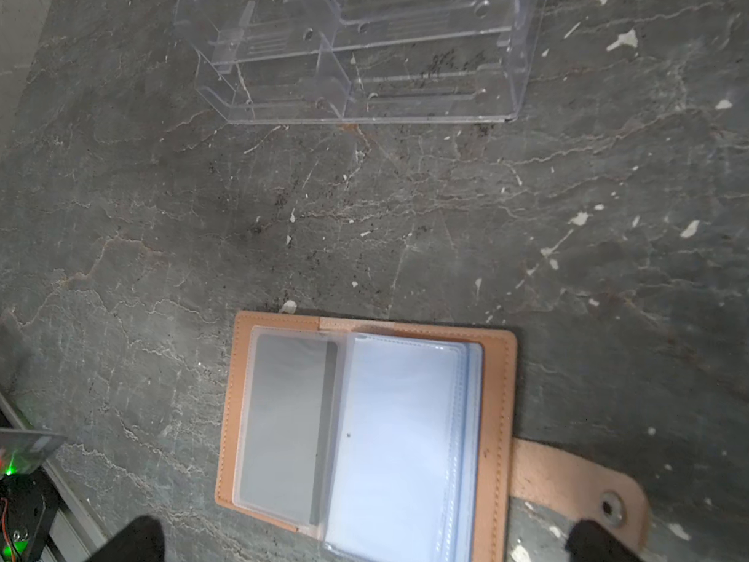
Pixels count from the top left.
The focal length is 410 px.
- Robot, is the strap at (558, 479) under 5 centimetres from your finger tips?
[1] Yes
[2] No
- 2
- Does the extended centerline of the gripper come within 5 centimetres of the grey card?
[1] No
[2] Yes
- 1
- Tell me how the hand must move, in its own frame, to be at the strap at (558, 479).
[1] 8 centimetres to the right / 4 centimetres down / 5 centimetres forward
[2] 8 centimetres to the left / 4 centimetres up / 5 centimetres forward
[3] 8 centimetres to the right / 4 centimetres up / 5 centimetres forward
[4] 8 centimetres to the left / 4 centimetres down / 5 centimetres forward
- 1
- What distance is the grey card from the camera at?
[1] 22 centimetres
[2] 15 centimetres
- 1
